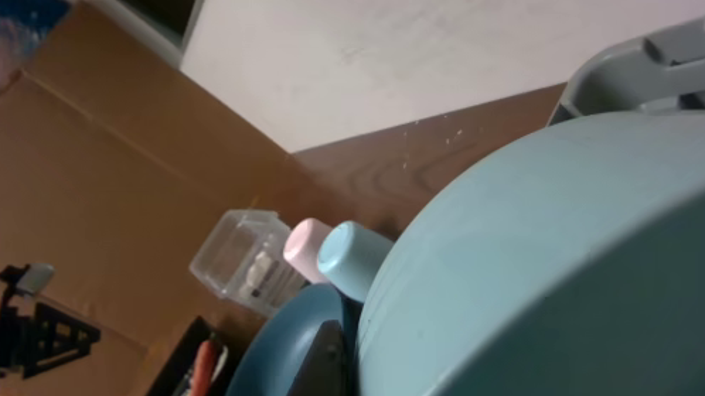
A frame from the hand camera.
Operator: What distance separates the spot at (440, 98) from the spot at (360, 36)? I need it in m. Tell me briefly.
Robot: Roughly 0.134 metres.
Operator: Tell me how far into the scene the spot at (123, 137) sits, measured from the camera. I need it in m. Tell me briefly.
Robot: About 1.122 metres from the camera.
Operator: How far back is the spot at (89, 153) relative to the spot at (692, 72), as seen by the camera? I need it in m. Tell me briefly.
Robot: 0.851 metres.
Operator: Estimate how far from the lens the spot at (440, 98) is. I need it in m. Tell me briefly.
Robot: Somewhere near 0.612 metres.
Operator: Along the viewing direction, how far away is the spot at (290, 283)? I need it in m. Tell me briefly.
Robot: Somewhere near 0.628 metres.
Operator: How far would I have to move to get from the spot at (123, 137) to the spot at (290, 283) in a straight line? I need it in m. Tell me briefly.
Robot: My estimate is 0.734 metres.
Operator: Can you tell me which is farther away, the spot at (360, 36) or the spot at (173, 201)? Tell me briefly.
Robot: The spot at (173, 201) lies farther out.
